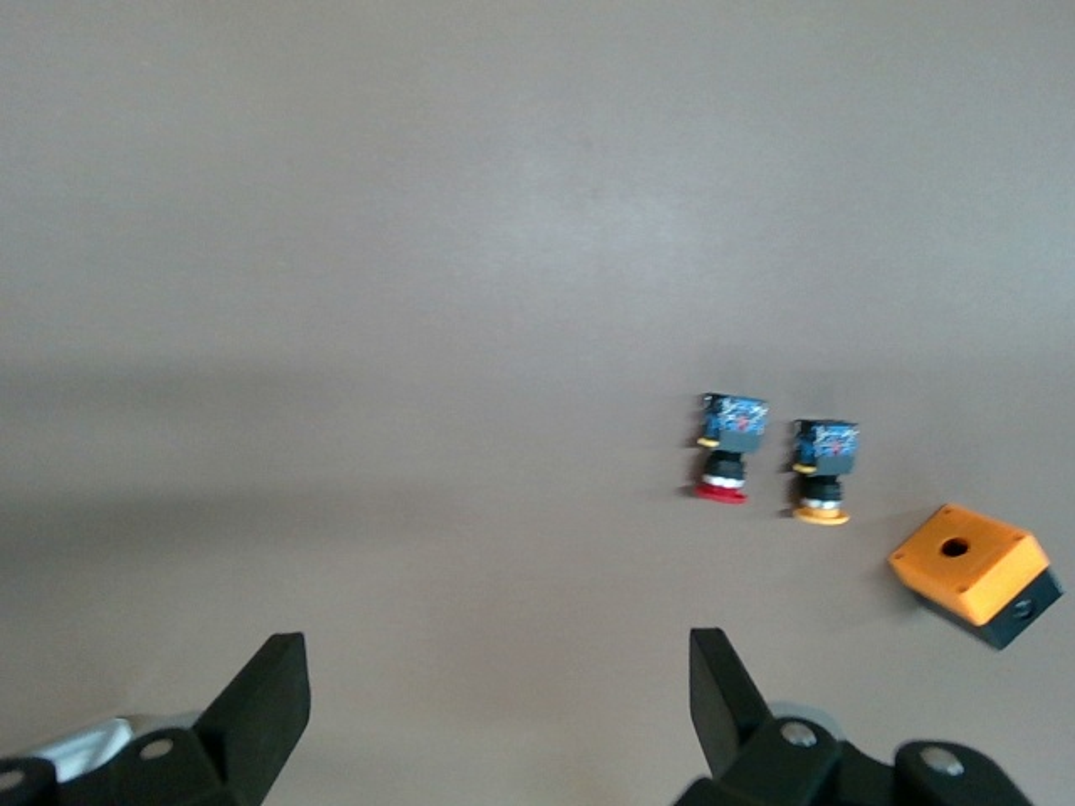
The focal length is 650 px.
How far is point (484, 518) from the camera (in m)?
0.453
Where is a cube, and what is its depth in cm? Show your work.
Pixel: (978, 573)
Endpoints: (938, 612), (1021, 529)
Span in pixels = sqrt((1021 - 938)**2 + (612 - 529)**2) = 117 px
Real span ~ 9.0 cm
Distance from the camera = focal length * real span / span in pixels = 650 * 9.0 / 117 = 50.0 cm
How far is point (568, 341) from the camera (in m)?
0.445
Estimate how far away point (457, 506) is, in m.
0.447
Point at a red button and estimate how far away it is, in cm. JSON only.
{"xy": [726, 445], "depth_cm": 45.9}
